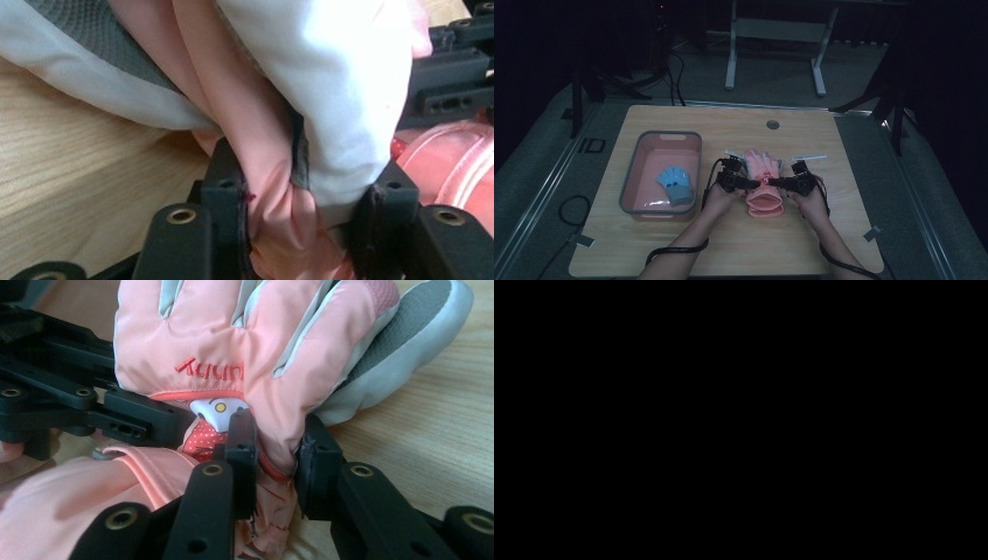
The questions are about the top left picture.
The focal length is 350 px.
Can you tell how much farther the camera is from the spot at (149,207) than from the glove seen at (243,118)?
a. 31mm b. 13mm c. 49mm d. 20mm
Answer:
a. 31mm
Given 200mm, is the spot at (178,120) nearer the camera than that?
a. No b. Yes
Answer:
b. Yes
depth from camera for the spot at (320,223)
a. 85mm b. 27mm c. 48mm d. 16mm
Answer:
a. 85mm
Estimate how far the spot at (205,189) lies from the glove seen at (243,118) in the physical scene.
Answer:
18mm
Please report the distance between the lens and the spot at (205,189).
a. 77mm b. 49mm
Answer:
a. 77mm
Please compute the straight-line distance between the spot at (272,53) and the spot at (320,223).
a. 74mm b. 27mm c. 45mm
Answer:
c. 45mm
